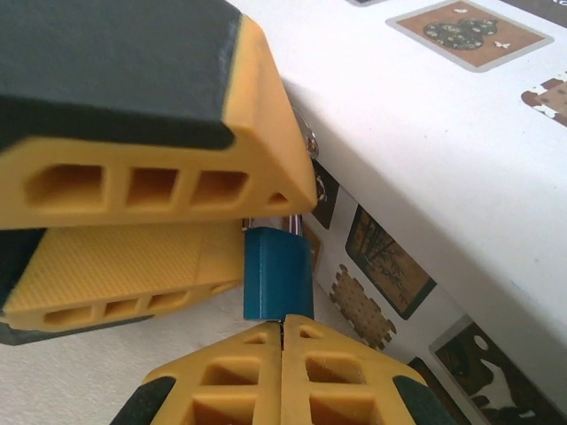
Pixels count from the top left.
Camera-to-white box seen at (425, 133) range? In centimetres, please. Return JSON. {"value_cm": 8.4}
Between the surface at (324, 360) and the surface at (400, 279), which is further from where the shot was taken? Return JSON. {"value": "surface at (400, 279)"}
Give an estimate of the distance between the padlock seen at (277, 274) and the white box seen at (425, 133). In centimetres, please. Return JSON. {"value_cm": 5.1}
Depth of the padlock seen at (277, 274) from the viewer? In centimetres, please. Return JSON. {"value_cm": 9.3}
Distance of the surface at (288, 202) from the lens? In centimetres, please. Return JSON. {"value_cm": 7.0}
What is the depth value of the surface at (27, 260)? In centimetres, please. Return JSON. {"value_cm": 7.4}
